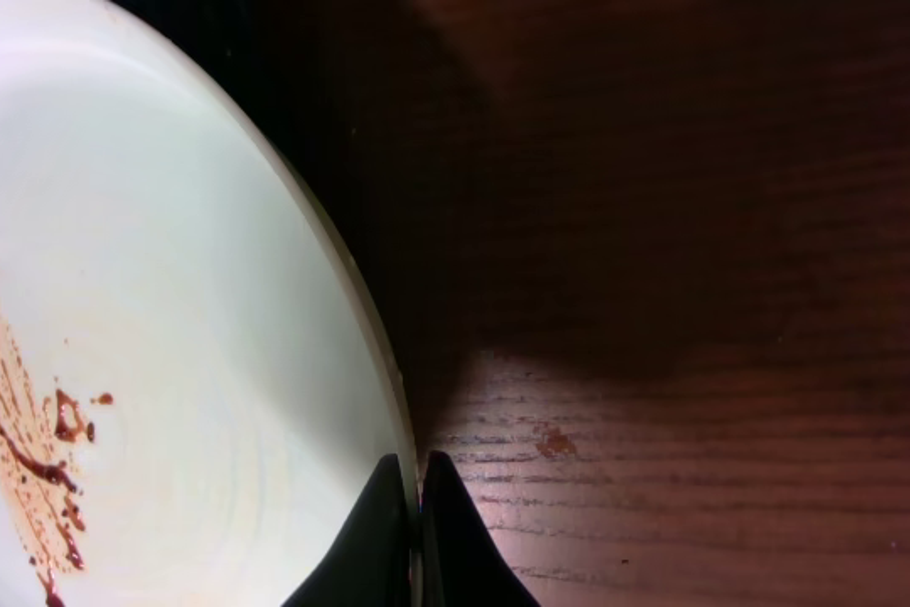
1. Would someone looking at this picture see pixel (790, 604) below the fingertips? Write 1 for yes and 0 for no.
1.
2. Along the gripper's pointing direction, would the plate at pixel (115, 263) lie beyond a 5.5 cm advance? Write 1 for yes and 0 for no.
0
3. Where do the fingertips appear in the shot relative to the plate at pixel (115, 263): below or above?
The fingertips appear below the plate at pixel (115, 263) in the shot.
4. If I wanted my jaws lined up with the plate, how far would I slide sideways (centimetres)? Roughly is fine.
The lateral move that lines the hand up with the plate is 6 cm to the left.
